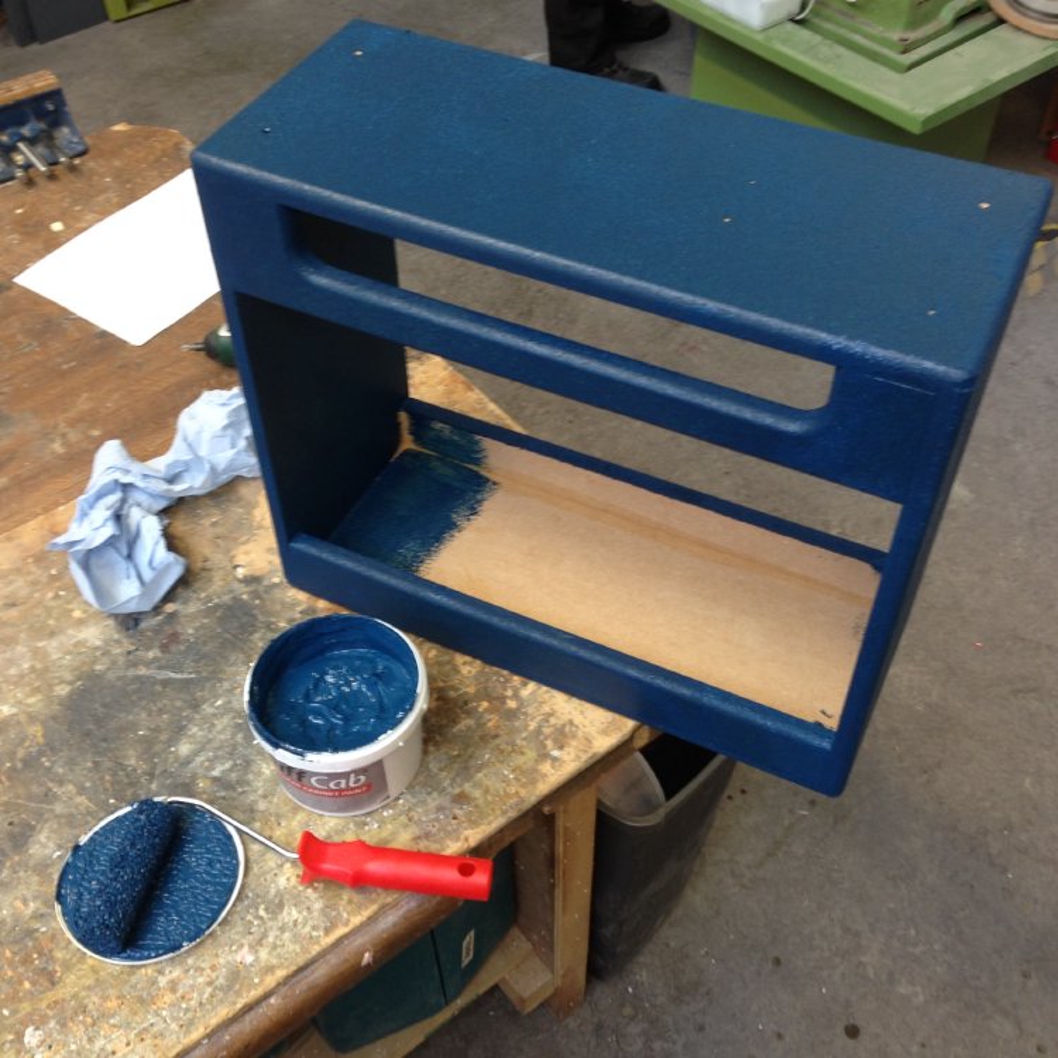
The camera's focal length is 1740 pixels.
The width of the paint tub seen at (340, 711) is 11.4 cm.
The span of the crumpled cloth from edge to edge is 10.2 cm.
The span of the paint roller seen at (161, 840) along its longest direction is 26.8 cm.
